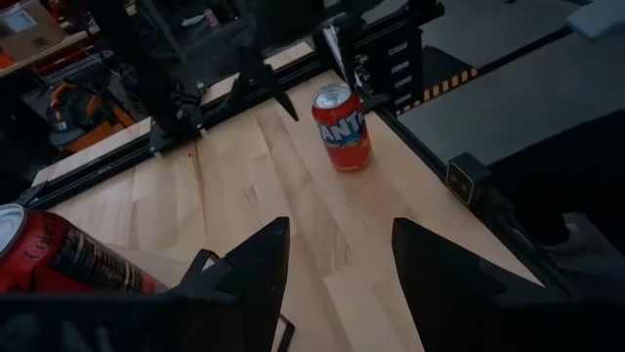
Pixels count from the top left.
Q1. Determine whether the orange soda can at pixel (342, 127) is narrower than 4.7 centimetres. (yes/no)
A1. no

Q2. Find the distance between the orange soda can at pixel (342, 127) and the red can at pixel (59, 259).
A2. approx. 31.5 centimetres

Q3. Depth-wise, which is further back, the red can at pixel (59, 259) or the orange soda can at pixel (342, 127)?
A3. the orange soda can

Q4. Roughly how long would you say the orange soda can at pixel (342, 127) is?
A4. approx. 12.4 centimetres

